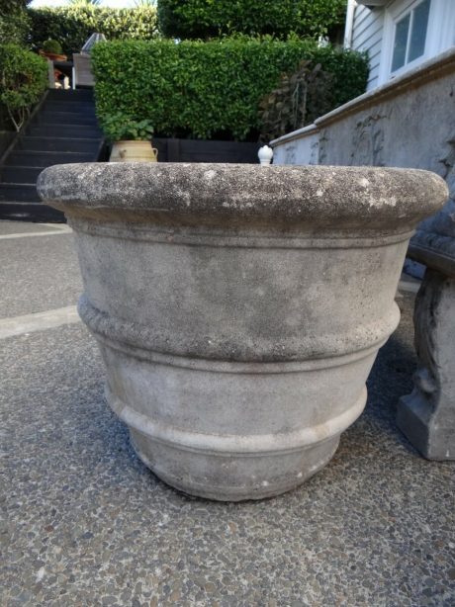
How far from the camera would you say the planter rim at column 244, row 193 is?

Depth: 119.5 centimetres.

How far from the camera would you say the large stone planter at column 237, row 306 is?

Depth: 133.8 centimetres.

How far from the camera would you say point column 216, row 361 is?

Depth: 139.1 centimetres.

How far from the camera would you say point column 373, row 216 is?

Depth: 126.5 centimetres.

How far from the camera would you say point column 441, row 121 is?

Depth: 175.4 centimetres.

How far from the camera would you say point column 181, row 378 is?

Depth: 144.1 centimetres.

